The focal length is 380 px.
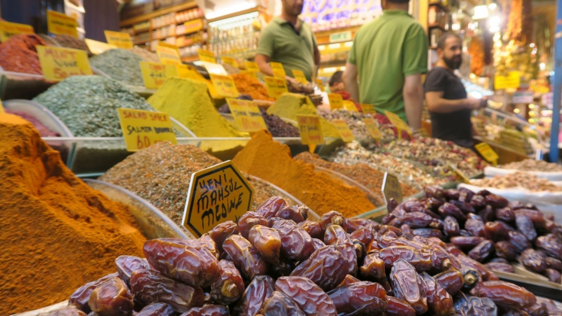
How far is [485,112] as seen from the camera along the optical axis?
6.14 m

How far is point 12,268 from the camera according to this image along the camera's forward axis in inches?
27.6

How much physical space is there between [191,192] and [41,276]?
320mm

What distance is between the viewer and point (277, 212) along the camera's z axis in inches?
29.8

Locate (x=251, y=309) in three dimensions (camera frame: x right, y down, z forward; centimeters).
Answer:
(-4, 20, 50)

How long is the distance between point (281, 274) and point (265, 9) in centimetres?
665

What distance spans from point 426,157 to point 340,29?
11.4 ft

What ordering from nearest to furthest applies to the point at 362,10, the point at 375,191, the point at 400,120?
the point at 375,191 < the point at 400,120 < the point at 362,10

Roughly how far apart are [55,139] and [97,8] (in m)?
4.11

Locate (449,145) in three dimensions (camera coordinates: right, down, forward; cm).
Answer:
(134, -10, 300)

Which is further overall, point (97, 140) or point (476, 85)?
point (476, 85)

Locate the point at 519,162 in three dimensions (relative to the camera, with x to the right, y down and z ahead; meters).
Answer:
(1.74, 0.03, 2.75)

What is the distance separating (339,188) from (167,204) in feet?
2.34

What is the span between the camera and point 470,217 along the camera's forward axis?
1324 millimetres

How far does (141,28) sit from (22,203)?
10057 mm

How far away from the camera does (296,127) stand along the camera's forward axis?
7.39ft

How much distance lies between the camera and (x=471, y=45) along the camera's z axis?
24.6ft

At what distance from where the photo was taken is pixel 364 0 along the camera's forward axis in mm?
5137

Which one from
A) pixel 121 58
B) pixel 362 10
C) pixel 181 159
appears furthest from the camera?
pixel 362 10

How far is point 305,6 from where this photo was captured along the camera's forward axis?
5.75 meters

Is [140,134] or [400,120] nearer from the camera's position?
[140,134]

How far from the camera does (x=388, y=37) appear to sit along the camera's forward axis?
3.34 metres

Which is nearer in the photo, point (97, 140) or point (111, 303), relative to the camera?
point (111, 303)
